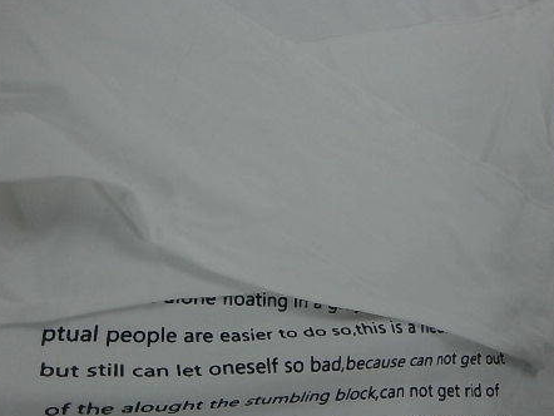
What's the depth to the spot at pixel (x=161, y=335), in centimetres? 34.5
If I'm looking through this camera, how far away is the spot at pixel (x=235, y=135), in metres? 0.392
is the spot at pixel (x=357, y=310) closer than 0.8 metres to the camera Yes.
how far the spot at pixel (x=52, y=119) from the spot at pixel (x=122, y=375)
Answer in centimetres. 15.3
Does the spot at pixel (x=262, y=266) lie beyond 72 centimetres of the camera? No.
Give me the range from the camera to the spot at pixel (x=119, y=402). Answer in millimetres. 327
